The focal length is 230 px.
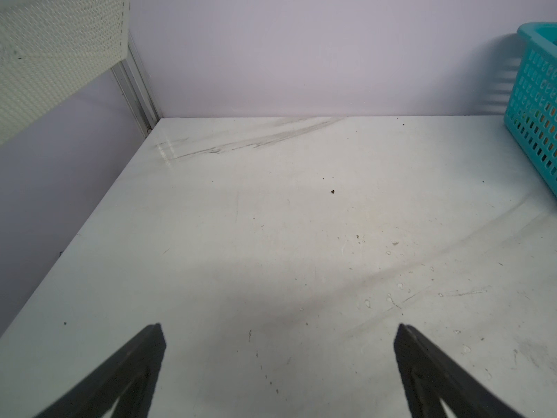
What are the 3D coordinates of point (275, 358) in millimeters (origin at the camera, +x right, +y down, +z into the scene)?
(-2, 101, 171)

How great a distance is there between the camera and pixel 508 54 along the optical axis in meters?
0.322

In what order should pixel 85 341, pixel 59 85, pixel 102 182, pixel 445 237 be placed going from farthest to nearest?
pixel 102 182
pixel 445 237
pixel 85 341
pixel 59 85

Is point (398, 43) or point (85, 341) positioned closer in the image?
point (85, 341)

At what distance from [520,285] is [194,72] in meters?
0.471

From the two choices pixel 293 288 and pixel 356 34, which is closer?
pixel 293 288

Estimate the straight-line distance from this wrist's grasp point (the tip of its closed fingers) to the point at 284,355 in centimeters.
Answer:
9.2

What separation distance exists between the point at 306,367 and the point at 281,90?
0.364m

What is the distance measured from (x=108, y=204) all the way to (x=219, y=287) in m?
0.181

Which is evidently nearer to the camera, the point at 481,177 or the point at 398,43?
the point at 481,177

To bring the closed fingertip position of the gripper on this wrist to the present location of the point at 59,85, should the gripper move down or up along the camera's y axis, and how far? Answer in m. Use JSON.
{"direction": "up", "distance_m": 0.122}

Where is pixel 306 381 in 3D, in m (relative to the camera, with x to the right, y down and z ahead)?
(0.019, 0.110, 0.162)

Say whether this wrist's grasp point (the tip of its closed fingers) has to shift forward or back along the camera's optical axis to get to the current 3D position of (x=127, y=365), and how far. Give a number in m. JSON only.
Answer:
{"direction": "back", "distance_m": 0.019}

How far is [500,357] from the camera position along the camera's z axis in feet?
0.531

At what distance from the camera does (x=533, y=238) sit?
0.218 metres

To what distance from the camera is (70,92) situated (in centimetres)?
15.9

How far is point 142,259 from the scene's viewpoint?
231mm

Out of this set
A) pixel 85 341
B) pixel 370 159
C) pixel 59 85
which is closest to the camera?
pixel 59 85

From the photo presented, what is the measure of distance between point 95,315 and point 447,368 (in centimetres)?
24.6

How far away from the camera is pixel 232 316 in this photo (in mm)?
191

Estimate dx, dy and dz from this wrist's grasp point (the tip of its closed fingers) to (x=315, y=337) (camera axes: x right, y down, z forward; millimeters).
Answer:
(27, 41, 83)

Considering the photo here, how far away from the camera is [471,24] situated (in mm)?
304

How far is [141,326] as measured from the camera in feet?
0.629

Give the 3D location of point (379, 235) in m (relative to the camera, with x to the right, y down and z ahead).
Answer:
(0.100, 0.025, 0.230)

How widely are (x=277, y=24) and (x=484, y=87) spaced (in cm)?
32.7

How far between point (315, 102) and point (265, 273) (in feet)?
0.980

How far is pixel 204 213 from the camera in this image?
263 millimetres
